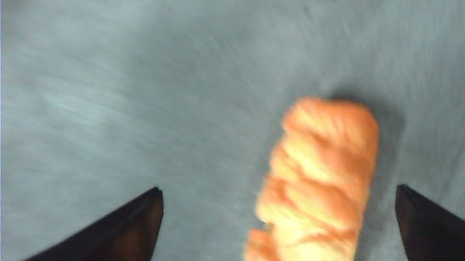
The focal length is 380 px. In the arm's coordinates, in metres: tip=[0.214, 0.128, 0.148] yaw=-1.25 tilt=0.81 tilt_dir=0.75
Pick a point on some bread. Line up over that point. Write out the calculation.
Bread: at (317, 197)
Spot straight below the gripper: (342, 216)
Offset right in the image ≈ -0.012 m
Offset up in the image ≈ 0.009 m
Image right, in the arm's axes = (cos(yaw), sin(yaw)) = (cos(-1.25), sin(-1.25)) = (0.315, -0.949)
Image up, in the arm's axes = (-sin(yaw), cos(yaw)) = (0.949, 0.315)
Move = offset right × image right + offset up × image up = -0.012 × (0.315, -0.949) + 0.009 × (0.949, 0.315) = (0.005, 0.014) m
Target = tip + move = (0.214, 0.128) + (0.005, 0.014) = (0.219, 0.142) m
Length of the move = √(0.005² + 0.014²) = 0.015 m
Lined up before moving (within 0.02 m)? 0.015 < 0.02, so yes
